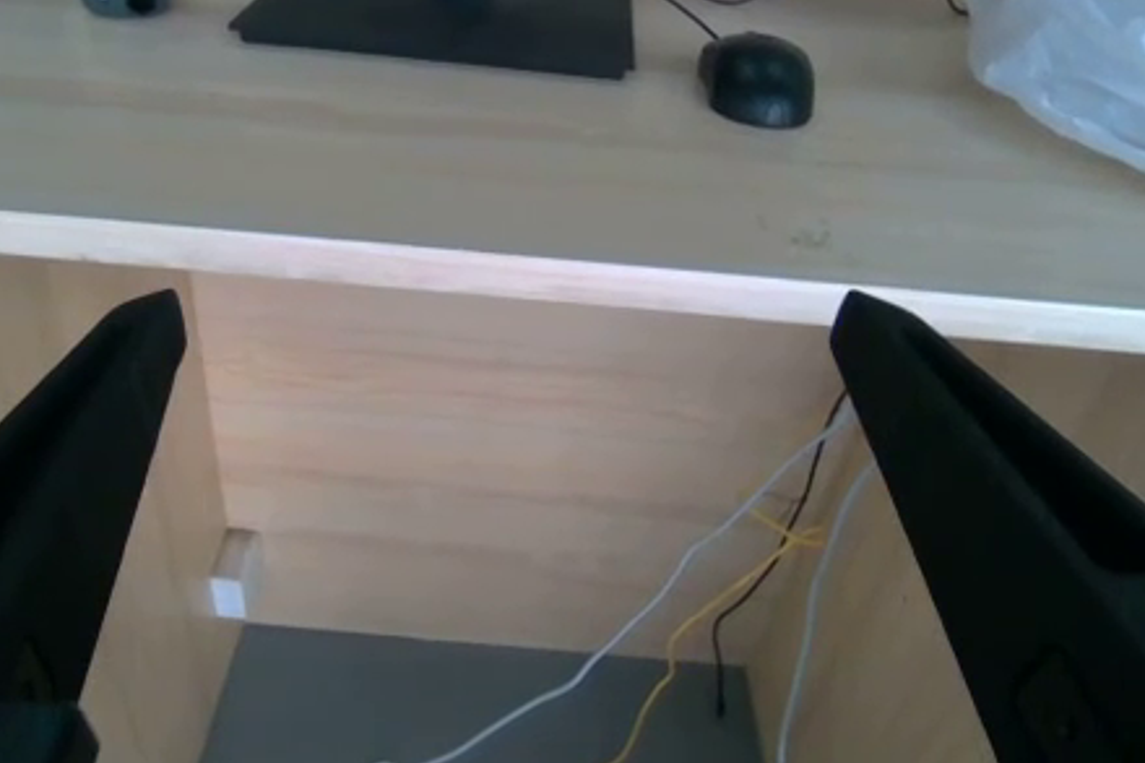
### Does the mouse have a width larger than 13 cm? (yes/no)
No

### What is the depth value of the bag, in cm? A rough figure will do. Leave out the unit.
37

